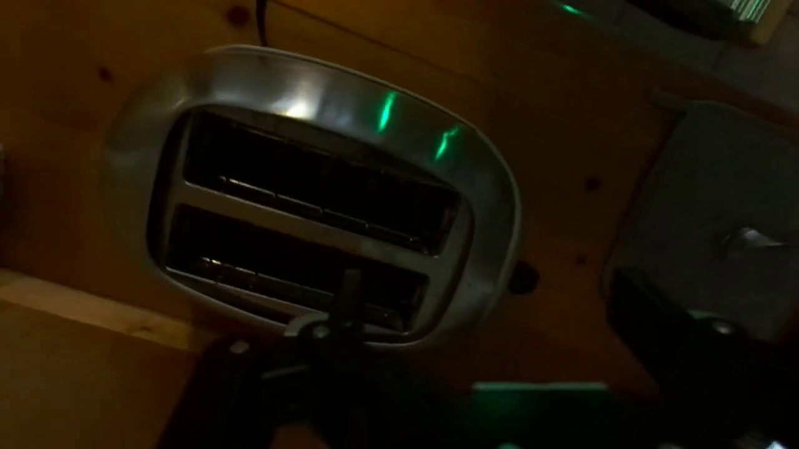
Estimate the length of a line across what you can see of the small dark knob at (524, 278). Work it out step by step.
Actual size ~ 2.1 cm
Edges: (518, 294), (530, 264)
Apparent size = sqrt((530 - 518)**2 + (294 - 264)**2) = 32 px
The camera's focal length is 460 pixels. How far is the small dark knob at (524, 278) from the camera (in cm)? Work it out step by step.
Depth = focal length * actual size / apparent size = 460 * 2.1 / 32 = 30.2 cm
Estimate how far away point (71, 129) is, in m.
0.391
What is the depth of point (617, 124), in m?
0.410
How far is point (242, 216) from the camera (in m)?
0.245
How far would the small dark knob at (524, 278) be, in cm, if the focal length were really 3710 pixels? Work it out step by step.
Depth = focal length * actual size / apparent size = 3710 * 2.1 / 32 = 243.5 cm
